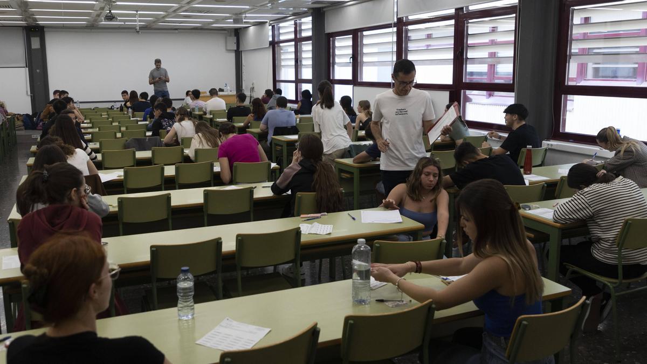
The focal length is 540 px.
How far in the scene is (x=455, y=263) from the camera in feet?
8.57

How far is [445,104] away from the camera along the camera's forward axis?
9.97m

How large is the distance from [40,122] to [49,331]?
15611mm

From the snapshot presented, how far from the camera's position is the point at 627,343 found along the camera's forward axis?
3373mm

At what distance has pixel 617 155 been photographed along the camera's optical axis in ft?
16.3

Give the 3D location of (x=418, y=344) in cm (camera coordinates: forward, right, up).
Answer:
(223, 39, -67)

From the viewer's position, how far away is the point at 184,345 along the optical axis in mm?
2010

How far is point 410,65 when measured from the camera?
4.33 meters

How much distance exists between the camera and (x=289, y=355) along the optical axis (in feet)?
6.27

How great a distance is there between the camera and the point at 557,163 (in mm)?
7598

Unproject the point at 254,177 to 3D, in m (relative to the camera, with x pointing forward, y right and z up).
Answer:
(5.64, -0.72, 0.04)

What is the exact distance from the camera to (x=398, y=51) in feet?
36.2

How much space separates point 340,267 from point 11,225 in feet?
8.46

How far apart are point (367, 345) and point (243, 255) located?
1.29 m

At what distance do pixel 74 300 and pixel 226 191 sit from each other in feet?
10.0

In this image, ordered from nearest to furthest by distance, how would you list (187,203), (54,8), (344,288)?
(344,288)
(187,203)
(54,8)

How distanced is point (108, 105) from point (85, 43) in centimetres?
223

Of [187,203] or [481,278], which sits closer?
[481,278]

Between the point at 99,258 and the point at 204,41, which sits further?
the point at 204,41

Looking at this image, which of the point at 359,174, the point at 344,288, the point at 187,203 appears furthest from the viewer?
the point at 359,174

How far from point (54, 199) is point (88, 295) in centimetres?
149

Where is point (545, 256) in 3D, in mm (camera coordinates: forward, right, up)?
(4203, 1720, -577)

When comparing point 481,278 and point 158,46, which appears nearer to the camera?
point 481,278
